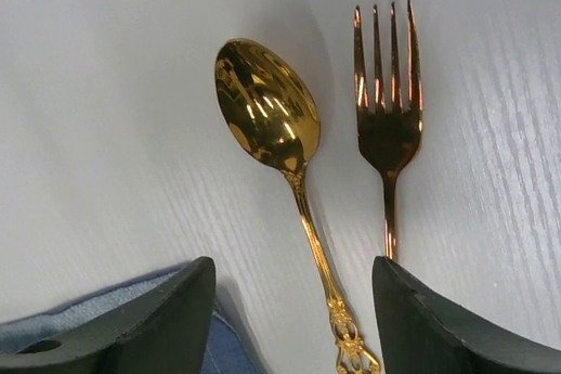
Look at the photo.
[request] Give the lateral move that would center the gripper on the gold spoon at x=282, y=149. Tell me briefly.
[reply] I'd say 0.4 centimeters left.
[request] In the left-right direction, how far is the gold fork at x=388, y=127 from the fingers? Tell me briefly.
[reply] Approximately 3.4 centimeters right.
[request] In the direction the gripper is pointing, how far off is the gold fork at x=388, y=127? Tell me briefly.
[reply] 3.9 centimeters forward.
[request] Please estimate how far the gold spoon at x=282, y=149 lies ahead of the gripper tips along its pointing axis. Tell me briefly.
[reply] 3.0 centimeters or so.
